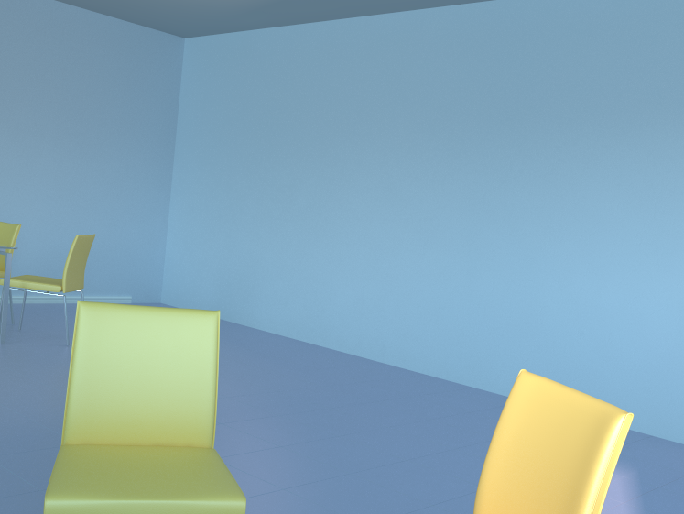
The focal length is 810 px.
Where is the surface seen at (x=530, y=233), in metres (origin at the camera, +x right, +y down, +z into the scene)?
(1.14, -0.14, 4.91)

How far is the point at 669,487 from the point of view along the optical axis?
3.37 meters

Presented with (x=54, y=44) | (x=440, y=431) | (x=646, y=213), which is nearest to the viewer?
(x=440, y=431)

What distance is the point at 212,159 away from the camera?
7.24 metres

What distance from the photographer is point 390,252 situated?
18.7ft

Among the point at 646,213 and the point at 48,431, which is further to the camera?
the point at 646,213

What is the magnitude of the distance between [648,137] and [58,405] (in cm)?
338

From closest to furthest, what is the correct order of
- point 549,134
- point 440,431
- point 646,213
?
point 440,431 < point 646,213 < point 549,134

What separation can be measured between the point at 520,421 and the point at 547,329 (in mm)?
3364

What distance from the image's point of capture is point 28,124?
661 centimetres

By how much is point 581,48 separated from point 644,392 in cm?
206

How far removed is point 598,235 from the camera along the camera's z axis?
463 cm

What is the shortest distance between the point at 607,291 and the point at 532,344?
0.57m

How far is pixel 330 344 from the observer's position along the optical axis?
6077mm

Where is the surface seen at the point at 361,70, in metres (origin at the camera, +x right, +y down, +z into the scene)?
(0.14, -1.39, 6.07)

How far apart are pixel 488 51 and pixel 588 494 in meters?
4.45

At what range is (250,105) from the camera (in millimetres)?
6891

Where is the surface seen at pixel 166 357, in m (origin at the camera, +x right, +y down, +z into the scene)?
(-0.43, 0.24, 1.96)

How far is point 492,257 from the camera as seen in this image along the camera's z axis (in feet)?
16.7

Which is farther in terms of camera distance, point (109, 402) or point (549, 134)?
point (549, 134)

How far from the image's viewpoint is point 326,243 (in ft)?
20.2

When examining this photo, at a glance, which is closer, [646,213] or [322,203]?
[646,213]

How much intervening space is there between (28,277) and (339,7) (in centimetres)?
290
